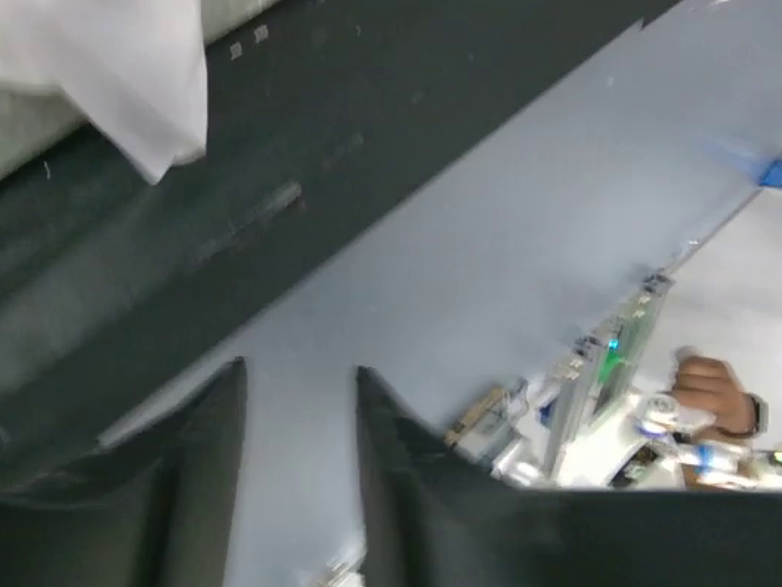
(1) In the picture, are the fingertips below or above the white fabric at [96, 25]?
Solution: Below.
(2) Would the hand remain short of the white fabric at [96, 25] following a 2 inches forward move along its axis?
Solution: Yes.
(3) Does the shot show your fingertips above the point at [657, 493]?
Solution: Yes.
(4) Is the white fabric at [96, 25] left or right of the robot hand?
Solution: Left.
